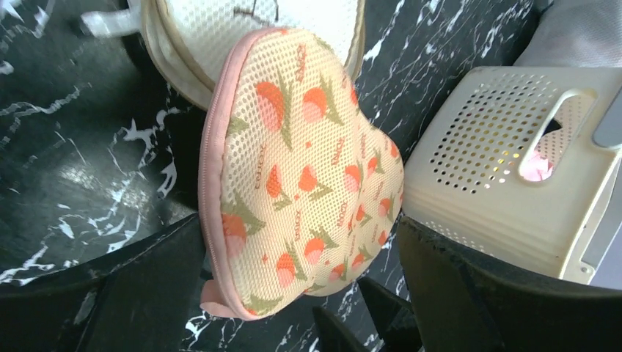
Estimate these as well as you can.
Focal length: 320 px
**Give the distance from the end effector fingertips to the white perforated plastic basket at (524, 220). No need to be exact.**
11 in.

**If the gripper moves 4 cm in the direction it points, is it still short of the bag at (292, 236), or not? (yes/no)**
No.

